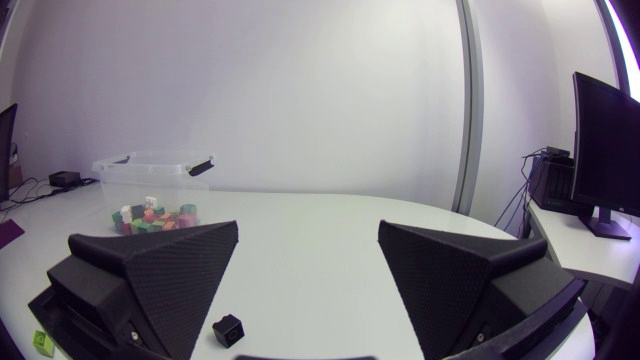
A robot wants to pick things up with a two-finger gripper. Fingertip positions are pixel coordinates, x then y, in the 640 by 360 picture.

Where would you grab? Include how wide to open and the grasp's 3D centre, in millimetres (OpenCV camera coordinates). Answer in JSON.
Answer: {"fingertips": [[214, 353], [249, 319]], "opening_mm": 72, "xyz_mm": [-94, 202, 207]}

